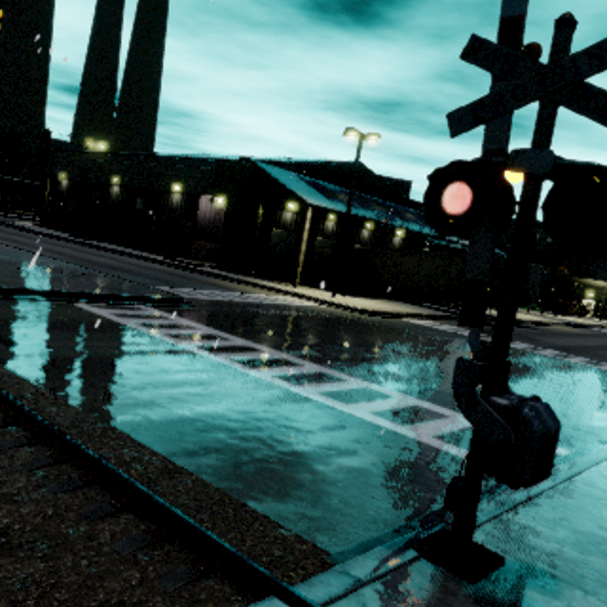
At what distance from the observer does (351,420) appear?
11182 millimetres

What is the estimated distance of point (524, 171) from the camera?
5482mm

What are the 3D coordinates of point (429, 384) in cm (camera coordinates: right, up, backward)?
(333, -214, -1596)

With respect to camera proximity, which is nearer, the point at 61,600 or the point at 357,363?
the point at 61,600

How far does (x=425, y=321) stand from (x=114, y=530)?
30.0 metres

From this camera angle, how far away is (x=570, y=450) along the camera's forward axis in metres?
11.7

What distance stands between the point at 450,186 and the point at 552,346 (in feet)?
97.8

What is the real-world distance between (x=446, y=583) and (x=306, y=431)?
478 centimetres

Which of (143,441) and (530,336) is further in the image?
(530,336)

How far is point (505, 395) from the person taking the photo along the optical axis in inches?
223

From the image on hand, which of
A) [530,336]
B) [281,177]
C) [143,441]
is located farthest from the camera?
[281,177]

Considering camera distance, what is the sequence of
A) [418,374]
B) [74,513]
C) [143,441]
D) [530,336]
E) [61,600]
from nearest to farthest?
[61,600], [74,513], [143,441], [418,374], [530,336]

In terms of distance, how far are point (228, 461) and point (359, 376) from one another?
7644mm

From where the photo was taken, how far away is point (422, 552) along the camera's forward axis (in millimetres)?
5803

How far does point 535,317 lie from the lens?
5490cm

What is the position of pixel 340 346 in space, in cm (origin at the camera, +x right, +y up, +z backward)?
(121, -141, -1978)

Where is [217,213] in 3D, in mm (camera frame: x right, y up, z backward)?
(-6665, 6942, -47042)

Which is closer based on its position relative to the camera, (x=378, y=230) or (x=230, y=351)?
(x=230, y=351)

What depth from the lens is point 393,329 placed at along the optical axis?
1085 inches

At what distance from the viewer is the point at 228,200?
1709 inches

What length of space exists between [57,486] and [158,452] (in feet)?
6.18

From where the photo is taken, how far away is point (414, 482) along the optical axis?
8.52m

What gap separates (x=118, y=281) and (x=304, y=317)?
307 inches
